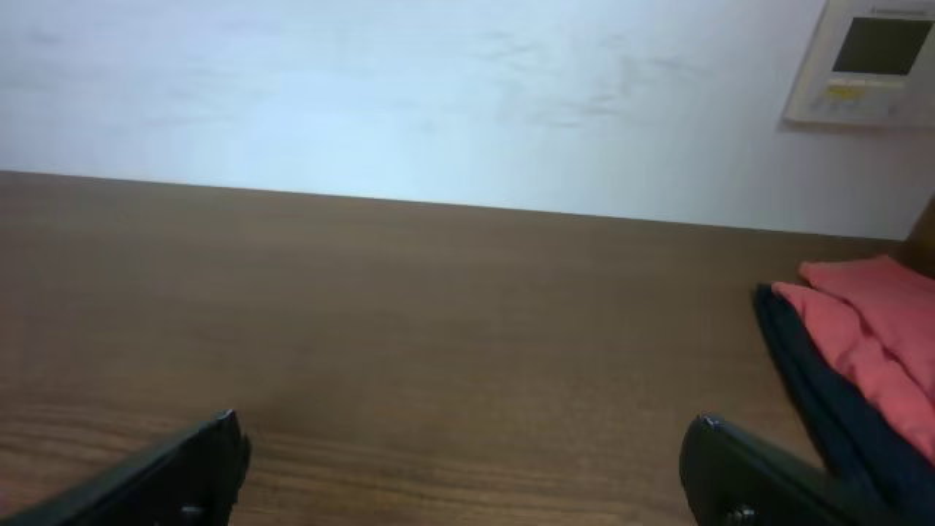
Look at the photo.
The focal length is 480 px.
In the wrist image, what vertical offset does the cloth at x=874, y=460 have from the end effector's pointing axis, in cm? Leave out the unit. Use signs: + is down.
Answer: +15.4
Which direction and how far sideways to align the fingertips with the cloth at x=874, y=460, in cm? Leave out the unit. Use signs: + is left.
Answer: -24.5
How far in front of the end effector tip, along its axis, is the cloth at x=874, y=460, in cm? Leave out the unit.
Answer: 13.7
